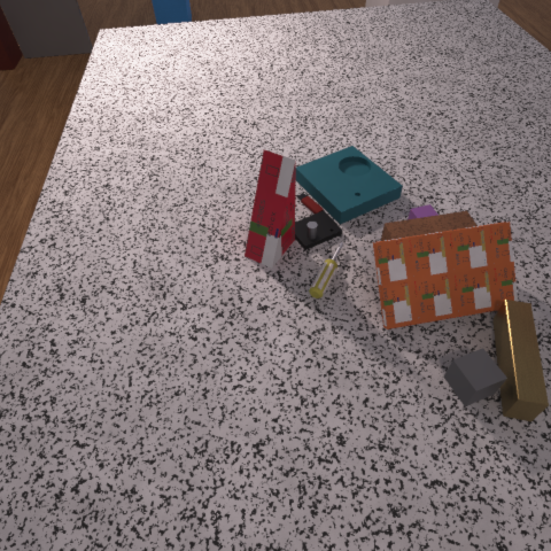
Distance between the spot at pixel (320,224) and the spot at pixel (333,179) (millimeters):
91
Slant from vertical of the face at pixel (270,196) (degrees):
25
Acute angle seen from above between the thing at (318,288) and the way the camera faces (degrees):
28
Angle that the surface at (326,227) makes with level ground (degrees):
1
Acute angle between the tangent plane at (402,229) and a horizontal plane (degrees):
0
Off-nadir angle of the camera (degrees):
40
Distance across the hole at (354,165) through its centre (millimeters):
54
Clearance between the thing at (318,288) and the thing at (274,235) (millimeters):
62
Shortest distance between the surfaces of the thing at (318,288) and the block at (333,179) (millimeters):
49
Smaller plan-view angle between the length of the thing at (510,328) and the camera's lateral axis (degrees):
77
